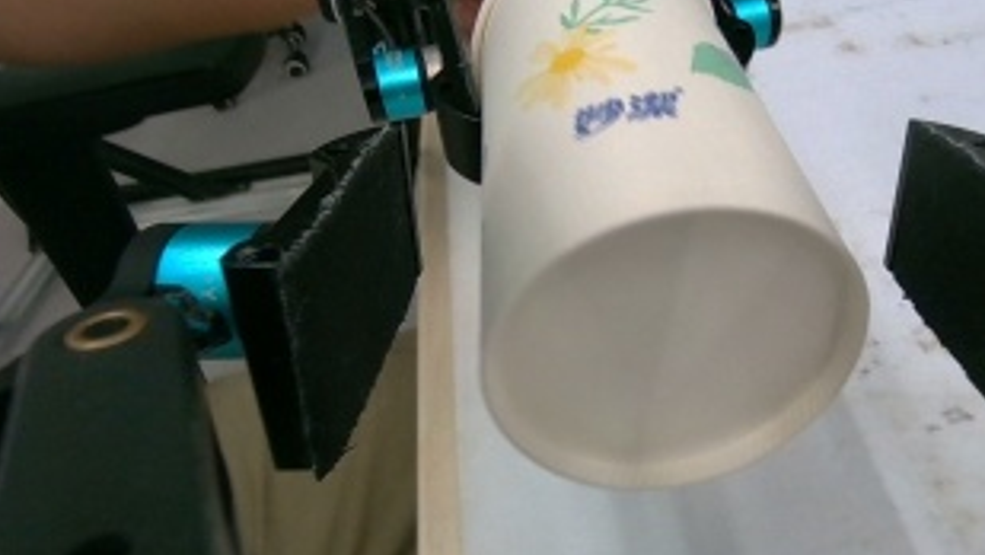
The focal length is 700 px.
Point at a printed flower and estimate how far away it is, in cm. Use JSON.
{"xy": [578, 59], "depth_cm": 9.7}
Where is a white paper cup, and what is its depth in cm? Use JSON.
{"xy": [677, 291], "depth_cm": 8.1}
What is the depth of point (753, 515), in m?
0.207
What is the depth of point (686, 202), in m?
0.076
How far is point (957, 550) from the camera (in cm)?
19.2
